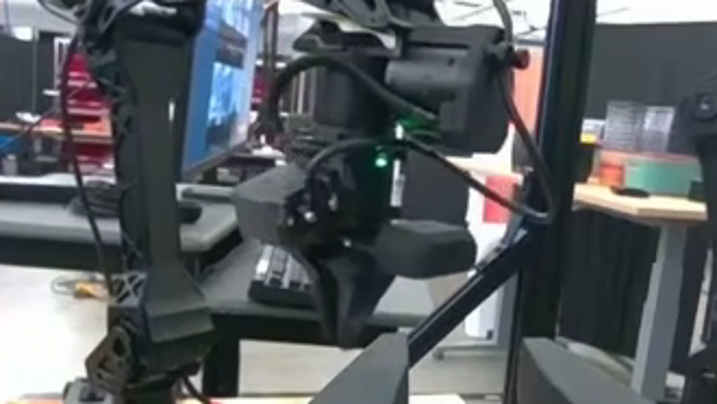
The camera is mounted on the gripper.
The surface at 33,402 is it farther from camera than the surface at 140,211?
yes
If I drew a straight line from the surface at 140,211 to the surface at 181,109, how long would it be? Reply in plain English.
A straight line from the surface at 140,211 to the surface at 181,109 would be 12.4cm long.
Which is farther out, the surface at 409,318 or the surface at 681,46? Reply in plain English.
Seen from the camera, of the surface at 409,318 and the surface at 681,46 the further one is the surface at 681,46.
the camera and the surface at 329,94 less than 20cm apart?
no
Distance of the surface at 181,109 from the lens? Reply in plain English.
The surface at 181,109 has a depth from the camera of 67.2cm.
